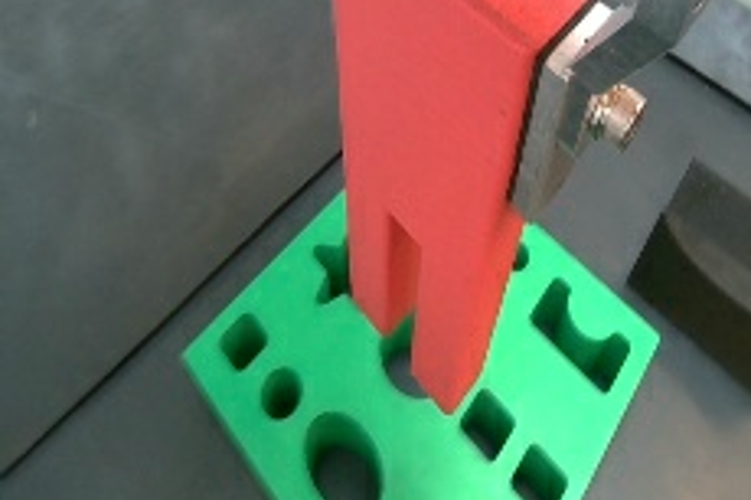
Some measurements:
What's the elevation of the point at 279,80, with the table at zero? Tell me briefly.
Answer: It's 2.4 inches up.
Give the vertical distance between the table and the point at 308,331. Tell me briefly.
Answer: It's 2.0 inches up.
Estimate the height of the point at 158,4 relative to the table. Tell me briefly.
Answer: Its height is 5.4 inches.
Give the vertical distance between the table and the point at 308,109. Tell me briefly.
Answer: Its height is 1.3 inches.
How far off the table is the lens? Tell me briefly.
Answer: It's 14.3 inches up.
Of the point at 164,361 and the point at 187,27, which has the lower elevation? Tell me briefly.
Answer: The point at 164,361 is lower.
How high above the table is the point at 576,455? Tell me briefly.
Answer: It's 1.9 inches up.
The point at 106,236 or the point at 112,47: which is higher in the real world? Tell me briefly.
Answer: The point at 112,47 is higher.
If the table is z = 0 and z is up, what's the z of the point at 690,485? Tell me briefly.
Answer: Its height is 0.0 inches.
